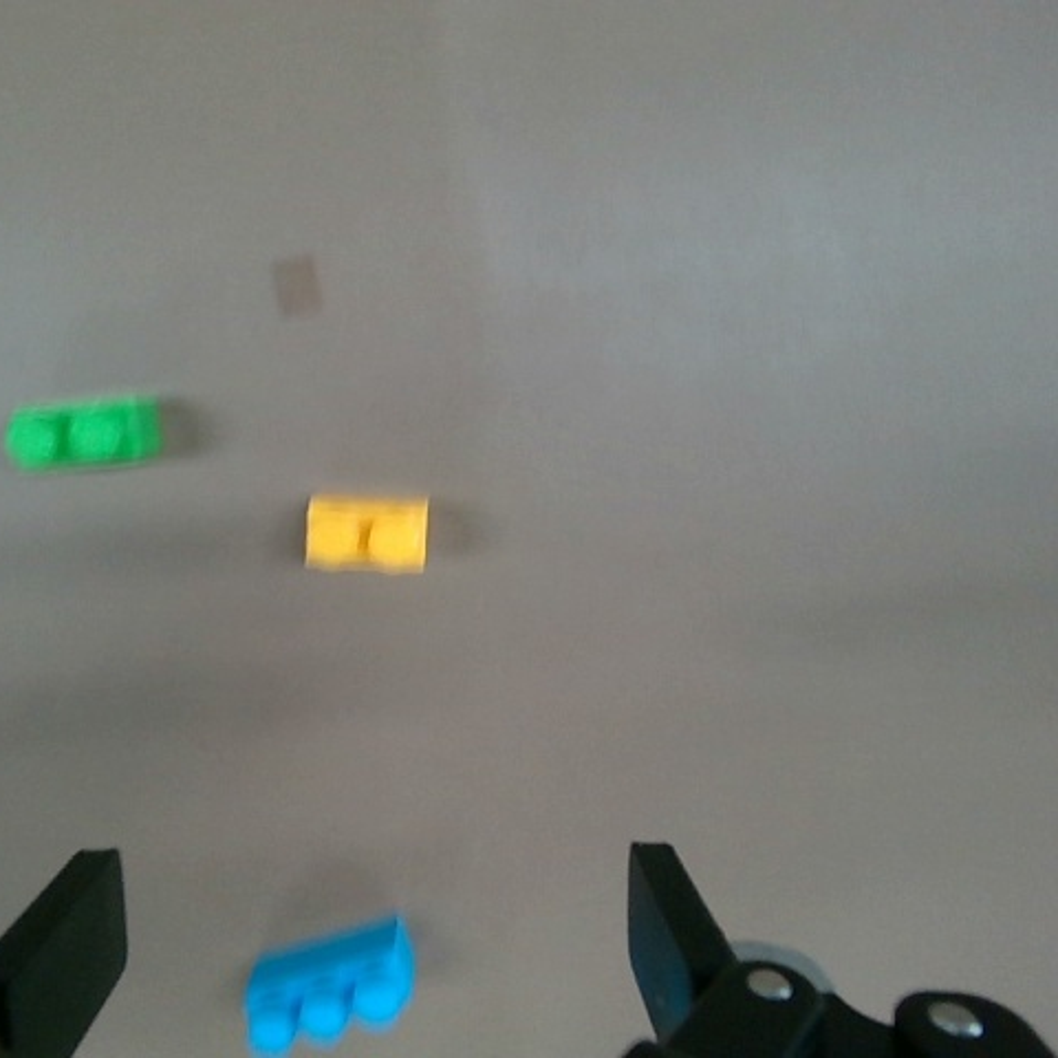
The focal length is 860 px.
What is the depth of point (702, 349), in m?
0.462
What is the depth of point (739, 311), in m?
0.458
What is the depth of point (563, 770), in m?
0.511
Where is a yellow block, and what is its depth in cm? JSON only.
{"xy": [375, 534], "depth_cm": 44.6}
